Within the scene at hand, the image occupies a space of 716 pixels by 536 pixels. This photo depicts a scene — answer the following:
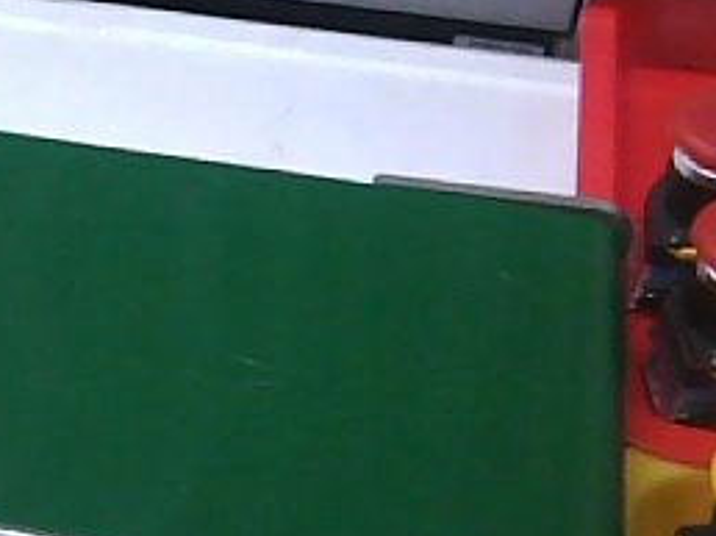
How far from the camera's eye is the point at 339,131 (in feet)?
1.83

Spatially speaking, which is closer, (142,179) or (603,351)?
(603,351)

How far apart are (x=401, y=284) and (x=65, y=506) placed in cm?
12.2

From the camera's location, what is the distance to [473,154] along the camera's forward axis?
55.6cm

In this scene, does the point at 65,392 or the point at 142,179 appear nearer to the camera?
the point at 65,392

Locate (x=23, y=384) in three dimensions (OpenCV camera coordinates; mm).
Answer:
(-91, 32, 366)

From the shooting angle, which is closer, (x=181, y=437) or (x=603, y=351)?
(x=181, y=437)

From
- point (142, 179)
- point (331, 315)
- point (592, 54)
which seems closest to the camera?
point (331, 315)

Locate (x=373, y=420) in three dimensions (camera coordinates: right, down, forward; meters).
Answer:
(0.004, 0.041, 0.368)

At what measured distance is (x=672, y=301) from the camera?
0.45m

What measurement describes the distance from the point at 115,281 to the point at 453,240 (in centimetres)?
10.3

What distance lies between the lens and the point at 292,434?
0.36 metres

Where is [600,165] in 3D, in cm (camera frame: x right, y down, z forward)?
(8.6, -3.6, 51.0)

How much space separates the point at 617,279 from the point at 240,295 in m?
0.11

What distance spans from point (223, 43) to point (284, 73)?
1.29 inches

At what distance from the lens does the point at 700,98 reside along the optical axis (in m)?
0.46

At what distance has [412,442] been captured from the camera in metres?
0.36

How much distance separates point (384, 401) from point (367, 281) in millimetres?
45

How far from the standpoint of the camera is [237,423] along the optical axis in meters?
0.36

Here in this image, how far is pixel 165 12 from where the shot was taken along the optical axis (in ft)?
2.00

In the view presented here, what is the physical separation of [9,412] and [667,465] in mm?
193

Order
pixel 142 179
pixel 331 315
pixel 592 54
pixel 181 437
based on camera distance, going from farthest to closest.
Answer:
1. pixel 592 54
2. pixel 142 179
3. pixel 331 315
4. pixel 181 437

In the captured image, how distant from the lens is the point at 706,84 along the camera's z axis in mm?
594
